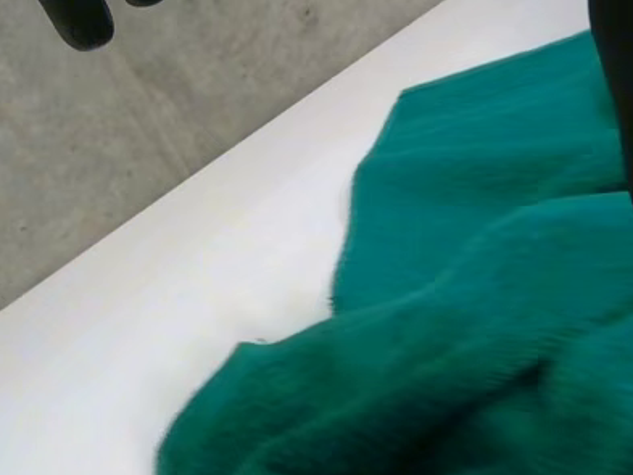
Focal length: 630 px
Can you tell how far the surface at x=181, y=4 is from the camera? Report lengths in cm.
Approx. 61.8 cm.

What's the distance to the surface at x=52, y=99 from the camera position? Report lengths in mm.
Approx. 575 mm.

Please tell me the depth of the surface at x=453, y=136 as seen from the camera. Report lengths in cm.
Approx. 40.5 cm.

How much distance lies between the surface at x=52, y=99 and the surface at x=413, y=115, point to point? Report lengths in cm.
Approx. 33.2 cm.

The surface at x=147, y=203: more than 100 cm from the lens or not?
No.

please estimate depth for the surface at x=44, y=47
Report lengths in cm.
Approx. 56.2 cm.

